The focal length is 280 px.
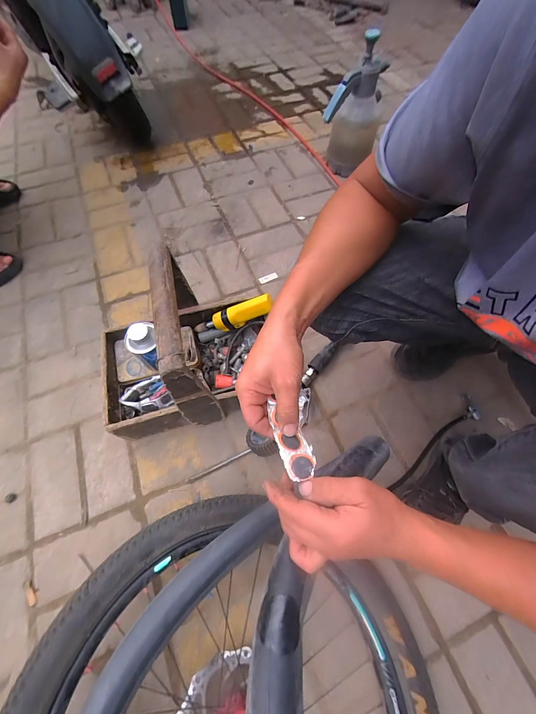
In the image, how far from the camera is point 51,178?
0.94 m

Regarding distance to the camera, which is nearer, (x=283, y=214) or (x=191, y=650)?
(x=191, y=650)

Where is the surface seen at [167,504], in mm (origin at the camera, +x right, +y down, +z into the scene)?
(-190, 281, 541)

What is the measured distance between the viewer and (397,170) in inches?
11.37

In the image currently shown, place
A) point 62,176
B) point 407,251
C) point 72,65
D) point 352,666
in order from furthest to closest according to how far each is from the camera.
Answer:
point 62,176 → point 72,65 → point 352,666 → point 407,251

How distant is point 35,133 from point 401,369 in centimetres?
147.4

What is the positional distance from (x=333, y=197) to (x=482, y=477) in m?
0.37

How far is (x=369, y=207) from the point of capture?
1.087ft

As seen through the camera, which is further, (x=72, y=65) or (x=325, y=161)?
(x=325, y=161)

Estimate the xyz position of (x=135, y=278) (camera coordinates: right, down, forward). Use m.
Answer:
(-0.362, -0.214, 0.777)

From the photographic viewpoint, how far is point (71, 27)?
716 mm

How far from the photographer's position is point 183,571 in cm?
39.3

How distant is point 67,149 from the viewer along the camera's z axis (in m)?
1.03

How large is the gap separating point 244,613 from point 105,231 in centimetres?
99.8

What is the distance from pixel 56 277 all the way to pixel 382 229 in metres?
0.84

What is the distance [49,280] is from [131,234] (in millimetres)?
258

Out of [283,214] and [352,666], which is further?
[283,214]

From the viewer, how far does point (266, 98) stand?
1201 mm

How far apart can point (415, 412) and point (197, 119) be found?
48.70 inches

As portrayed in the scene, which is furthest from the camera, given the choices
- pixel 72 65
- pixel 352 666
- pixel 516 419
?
pixel 72 65

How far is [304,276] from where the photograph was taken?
1.059ft

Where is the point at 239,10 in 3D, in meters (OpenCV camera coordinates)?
(-0.152, -1.833, 1.506)

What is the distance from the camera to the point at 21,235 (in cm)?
88.4
